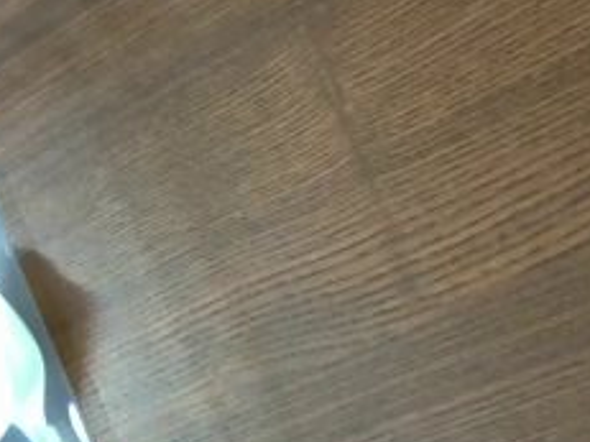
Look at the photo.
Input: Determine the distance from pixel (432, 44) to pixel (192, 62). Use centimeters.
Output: 8.3 cm
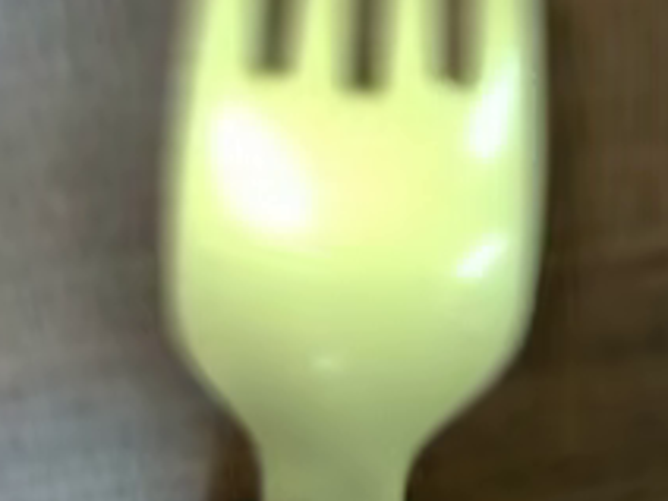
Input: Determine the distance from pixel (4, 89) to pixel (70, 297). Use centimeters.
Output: 1.9 cm
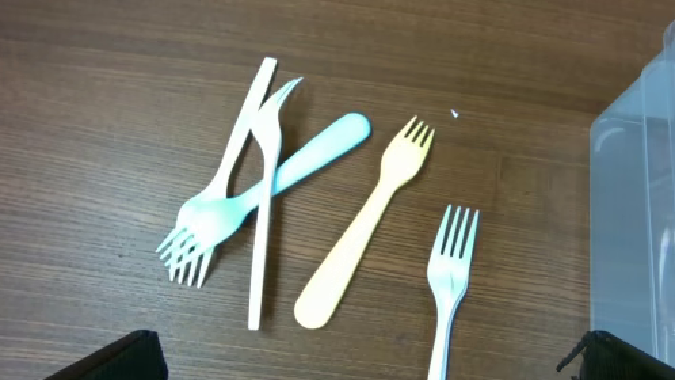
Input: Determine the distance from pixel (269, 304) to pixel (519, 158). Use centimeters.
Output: 19.7 cm
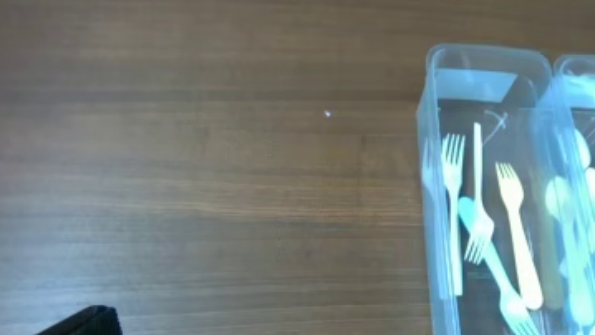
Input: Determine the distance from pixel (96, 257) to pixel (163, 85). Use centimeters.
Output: 19.4 cm
